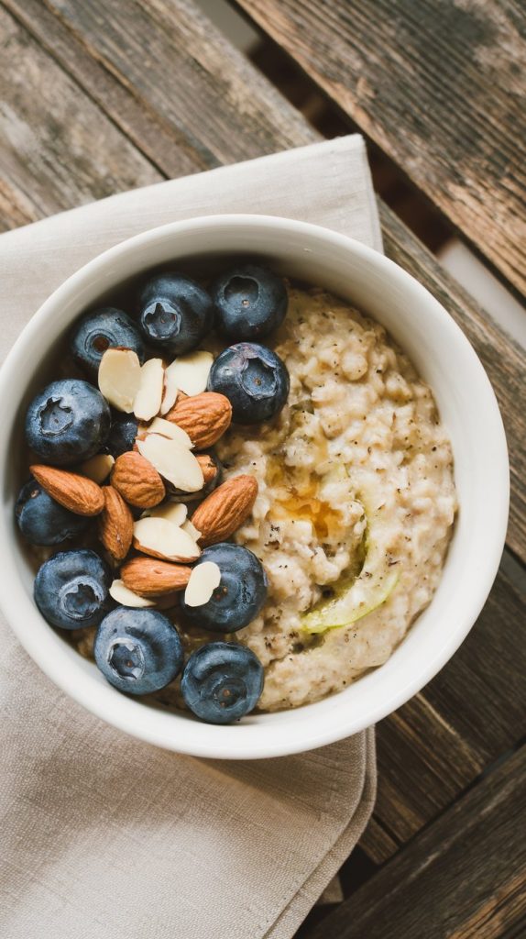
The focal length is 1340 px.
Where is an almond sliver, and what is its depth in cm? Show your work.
Pixel: (172, 462)
Edge pixels: (145, 438), (202, 486)
Apparent span = sqrt((202 - 145)^2 + (486 - 438)^2) = 75 px
Physical span: about 1.9 cm
Depth = focal length * physical span / apparent span = 1340 * 1.9 / 75 = 33.9 cm
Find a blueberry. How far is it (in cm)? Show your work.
Pixel: (137, 650)
Edge pixels: (103, 622), (173, 678)
Apparent span = sqrt((173 - 103)^2 + (678 - 622)^2) = 90 px
Physical span: about 2.2 cm
Depth = focal length * physical span / apparent span = 1340 * 2.2 / 90 = 32.8 cm
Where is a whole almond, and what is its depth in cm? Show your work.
Pixel: (225, 509)
Edge pixels: (199, 543), (254, 477)
Apparent span = sqrt((254 - 199)^2 + (543 - 477)^2) = 86 px
Physical span: about 2.1 cm
Depth = focal length * physical span / apparent span = 1340 * 2.1 / 86 = 32.7 cm
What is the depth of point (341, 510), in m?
0.339
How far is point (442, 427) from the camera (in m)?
0.358
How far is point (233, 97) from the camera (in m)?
0.417
